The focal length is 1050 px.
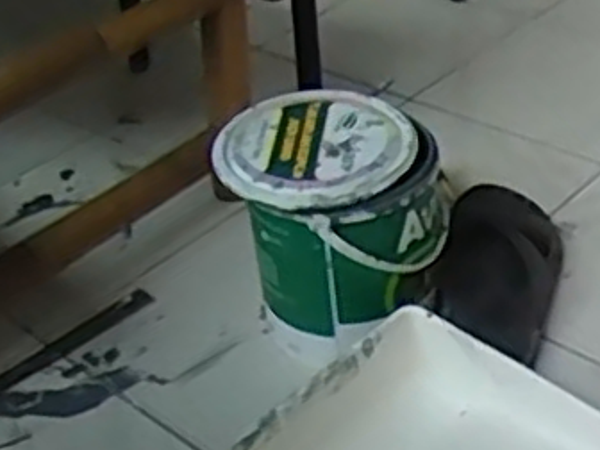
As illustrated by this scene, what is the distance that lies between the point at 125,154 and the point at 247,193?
548 mm

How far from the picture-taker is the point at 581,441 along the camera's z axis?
88.7 centimetres

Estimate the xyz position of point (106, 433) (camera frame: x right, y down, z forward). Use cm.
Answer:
(-17.9, 19.2, 97.8)

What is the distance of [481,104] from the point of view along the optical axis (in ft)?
4.66

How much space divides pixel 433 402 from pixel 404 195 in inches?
7.42

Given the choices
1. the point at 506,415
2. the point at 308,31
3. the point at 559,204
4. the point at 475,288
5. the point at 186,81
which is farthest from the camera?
the point at 186,81

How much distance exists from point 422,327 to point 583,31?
79.2cm

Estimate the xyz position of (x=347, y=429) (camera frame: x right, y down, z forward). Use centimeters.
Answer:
(4.2, 18.2, 93.4)

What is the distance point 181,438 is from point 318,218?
9.80 inches

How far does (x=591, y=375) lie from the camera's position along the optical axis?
0.94 m

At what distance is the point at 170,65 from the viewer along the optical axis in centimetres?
147.7

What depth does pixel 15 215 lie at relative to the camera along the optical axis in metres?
1.33

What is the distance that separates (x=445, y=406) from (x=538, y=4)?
0.90 meters

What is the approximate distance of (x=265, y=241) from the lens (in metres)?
0.96

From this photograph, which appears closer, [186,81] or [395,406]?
[395,406]

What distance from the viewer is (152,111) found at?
1.50m

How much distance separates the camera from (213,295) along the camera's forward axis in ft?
3.67

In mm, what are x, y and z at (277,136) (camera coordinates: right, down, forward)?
(-20, -81, 962)

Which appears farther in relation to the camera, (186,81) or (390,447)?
(186,81)

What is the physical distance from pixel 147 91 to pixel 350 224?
25.81 inches

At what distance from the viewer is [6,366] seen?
1073 millimetres

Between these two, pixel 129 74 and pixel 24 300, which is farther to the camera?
pixel 129 74

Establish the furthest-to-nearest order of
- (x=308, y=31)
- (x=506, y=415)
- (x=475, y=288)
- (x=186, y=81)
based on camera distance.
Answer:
(x=186, y=81)
(x=308, y=31)
(x=475, y=288)
(x=506, y=415)
